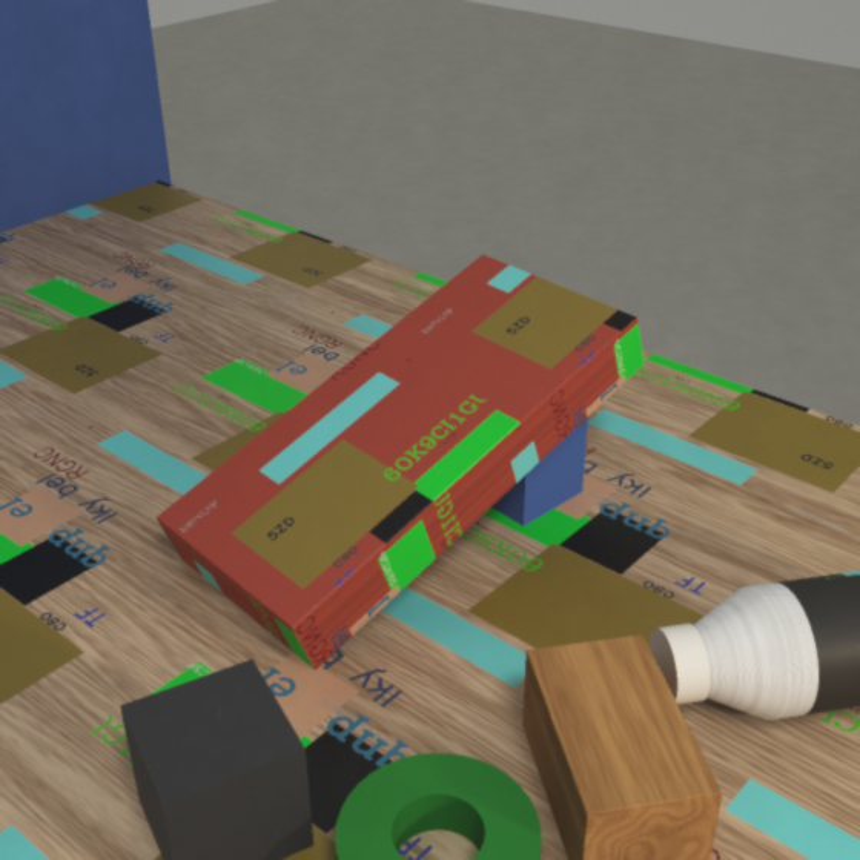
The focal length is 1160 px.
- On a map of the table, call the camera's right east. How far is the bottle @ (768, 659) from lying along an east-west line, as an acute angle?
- about 11 deg
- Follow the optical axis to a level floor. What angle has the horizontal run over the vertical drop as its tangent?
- about 58 deg
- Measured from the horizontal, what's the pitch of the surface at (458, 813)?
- about 90 deg
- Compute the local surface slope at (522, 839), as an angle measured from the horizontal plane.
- about 0 deg
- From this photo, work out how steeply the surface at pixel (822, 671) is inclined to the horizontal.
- about 68 deg
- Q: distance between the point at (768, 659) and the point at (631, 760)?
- about 3 inches
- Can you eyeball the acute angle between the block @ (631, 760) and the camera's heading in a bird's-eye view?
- about 10 deg
